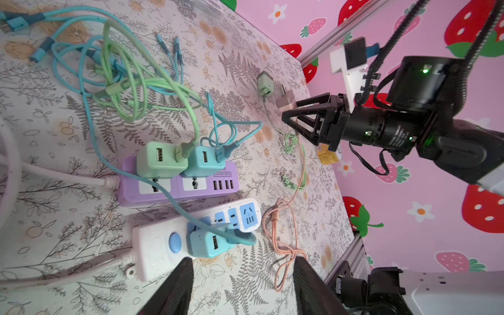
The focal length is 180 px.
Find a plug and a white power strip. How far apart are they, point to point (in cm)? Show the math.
Plug: at (158, 164), depth ≈ 16.7 cm
White power strip: at (156, 241), depth ≈ 19.0 cm
Gap in the image plane ≈ 7.8 cm
Depth gap = 19.0 - 16.7 = 2.3 cm
Straight-line distance = sqrt(gap in the image plane^2 + depth gap^2) = sqrt(7.8^2 + 2.3^2) = 8.1 cm
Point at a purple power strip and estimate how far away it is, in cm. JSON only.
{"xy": [135, 193], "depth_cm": 18.8}
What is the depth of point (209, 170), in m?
0.214
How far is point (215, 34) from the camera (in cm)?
40.6
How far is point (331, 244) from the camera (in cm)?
52.1
